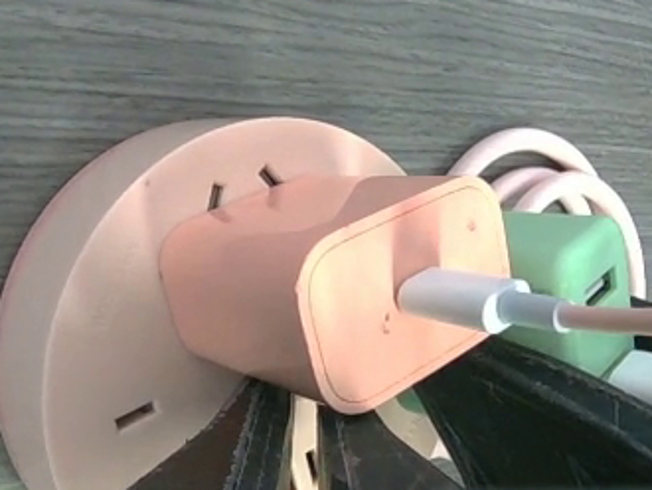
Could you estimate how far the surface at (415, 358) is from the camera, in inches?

~4.6 inches

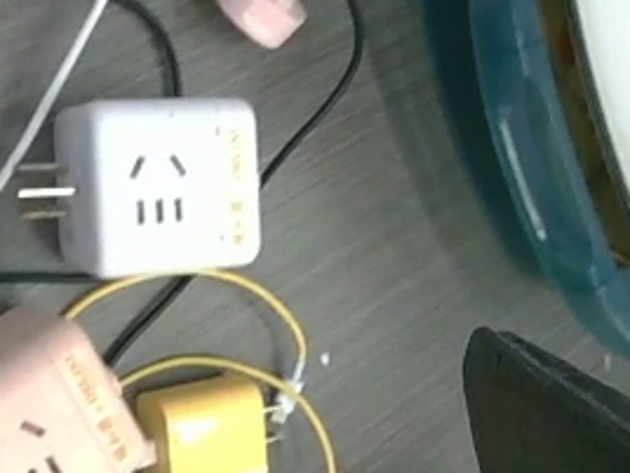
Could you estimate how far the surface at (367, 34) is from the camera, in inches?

~16.1 inches

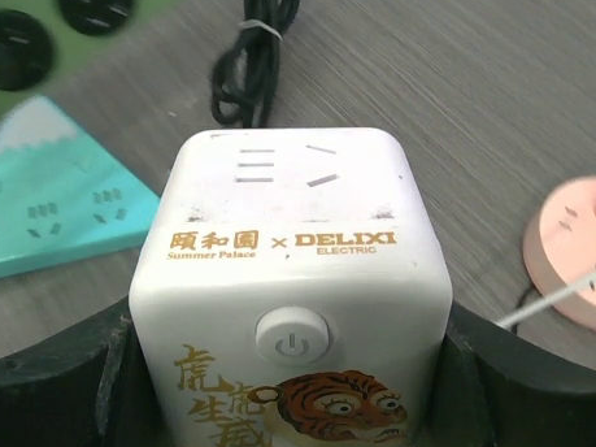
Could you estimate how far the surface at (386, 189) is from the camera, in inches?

~4.0 inches

